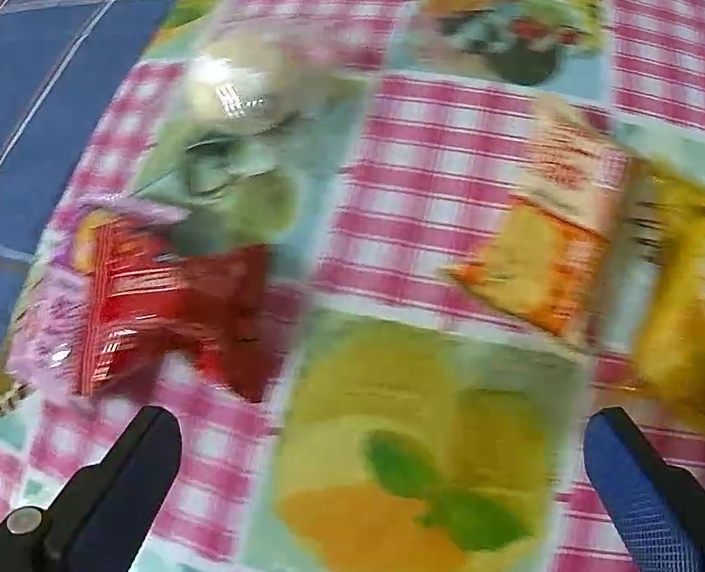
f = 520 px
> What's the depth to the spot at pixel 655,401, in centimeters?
The spot at pixel 655,401 sits about 18.2 centimeters away.
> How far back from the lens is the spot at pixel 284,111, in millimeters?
The depth is 226 millimeters.
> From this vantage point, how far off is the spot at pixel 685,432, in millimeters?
Roughly 175 millimeters.
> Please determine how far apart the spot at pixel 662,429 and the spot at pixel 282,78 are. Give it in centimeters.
About 22.3 centimeters, straight-line.
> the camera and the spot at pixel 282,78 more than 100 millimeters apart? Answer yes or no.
yes
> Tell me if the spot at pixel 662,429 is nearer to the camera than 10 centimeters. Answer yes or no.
no
